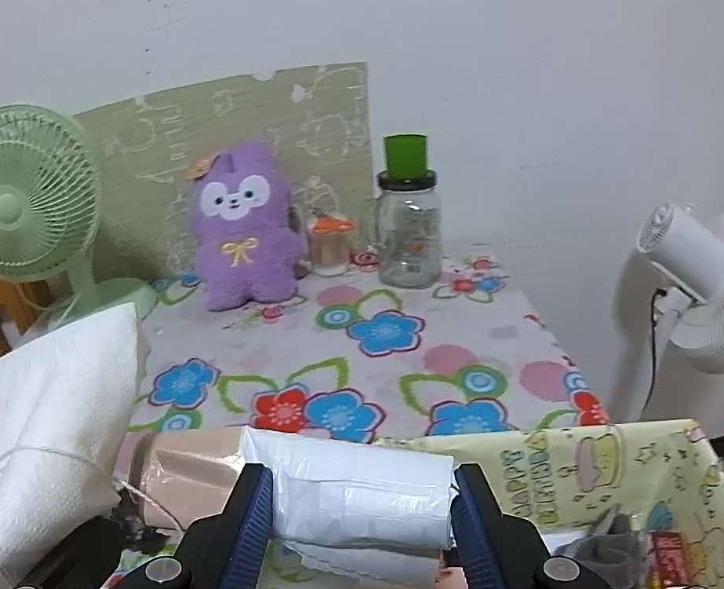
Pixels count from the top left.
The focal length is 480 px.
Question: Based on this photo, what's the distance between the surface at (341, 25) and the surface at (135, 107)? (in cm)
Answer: 31

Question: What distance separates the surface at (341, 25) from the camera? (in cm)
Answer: 59

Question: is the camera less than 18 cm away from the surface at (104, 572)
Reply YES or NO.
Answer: YES.

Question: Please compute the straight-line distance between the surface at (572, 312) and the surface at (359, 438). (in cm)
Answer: 59

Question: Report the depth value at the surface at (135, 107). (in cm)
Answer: 61

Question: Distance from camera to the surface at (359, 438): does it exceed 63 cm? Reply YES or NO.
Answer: NO.

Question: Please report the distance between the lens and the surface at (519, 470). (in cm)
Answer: 24

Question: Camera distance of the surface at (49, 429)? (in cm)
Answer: 10

